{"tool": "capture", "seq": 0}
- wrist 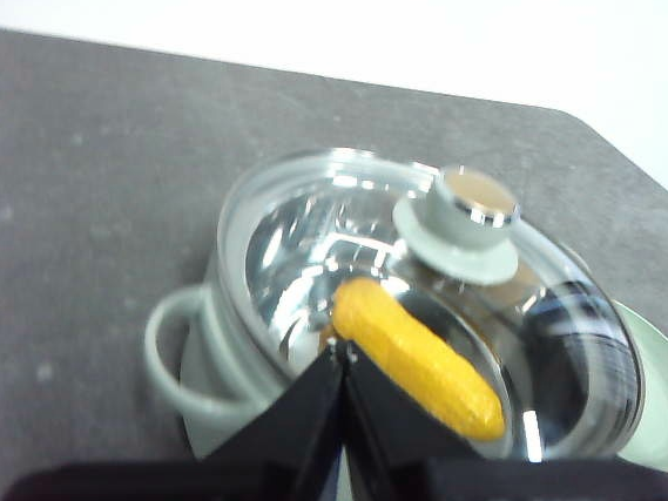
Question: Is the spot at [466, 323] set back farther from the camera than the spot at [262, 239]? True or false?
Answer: true

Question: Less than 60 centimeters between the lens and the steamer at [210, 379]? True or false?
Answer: true

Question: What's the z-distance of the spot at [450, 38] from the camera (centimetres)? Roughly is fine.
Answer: 89 centimeters

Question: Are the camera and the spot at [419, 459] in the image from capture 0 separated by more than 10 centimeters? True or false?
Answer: false

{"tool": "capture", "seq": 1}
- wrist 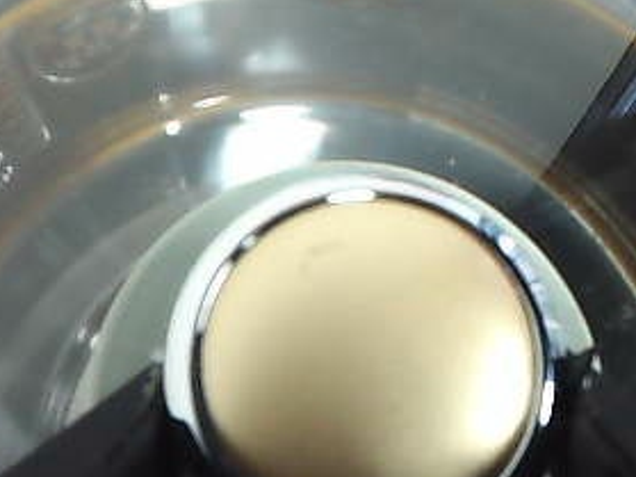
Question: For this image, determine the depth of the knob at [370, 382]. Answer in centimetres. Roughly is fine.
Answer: 11 centimeters

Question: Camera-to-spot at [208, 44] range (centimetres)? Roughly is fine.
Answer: 22 centimeters

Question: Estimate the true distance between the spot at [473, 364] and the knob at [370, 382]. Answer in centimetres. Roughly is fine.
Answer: 1 centimeter

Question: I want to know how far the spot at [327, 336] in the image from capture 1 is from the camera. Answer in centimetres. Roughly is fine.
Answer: 11 centimeters

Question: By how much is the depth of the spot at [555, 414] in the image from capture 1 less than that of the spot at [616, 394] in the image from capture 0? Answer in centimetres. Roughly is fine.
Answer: 17 centimeters

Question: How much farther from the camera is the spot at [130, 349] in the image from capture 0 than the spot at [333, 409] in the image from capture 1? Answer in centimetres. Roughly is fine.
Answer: 26 centimeters

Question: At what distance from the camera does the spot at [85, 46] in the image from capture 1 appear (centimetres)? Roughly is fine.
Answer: 21 centimeters

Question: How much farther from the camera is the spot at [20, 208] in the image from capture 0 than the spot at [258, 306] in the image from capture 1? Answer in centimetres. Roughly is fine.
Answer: 33 centimeters

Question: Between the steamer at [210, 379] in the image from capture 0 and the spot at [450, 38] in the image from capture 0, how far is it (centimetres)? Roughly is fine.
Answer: 80 centimeters

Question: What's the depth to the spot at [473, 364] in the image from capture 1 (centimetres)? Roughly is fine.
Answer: 11 centimeters

